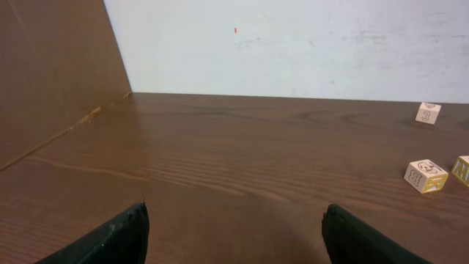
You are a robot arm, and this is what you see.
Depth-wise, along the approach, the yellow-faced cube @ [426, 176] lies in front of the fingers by 172 millimeters.
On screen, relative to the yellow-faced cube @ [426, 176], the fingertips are lower.
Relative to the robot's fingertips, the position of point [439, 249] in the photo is lower.
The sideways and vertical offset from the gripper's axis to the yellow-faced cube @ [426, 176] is 240 millimeters to the right and 108 millimeters down.
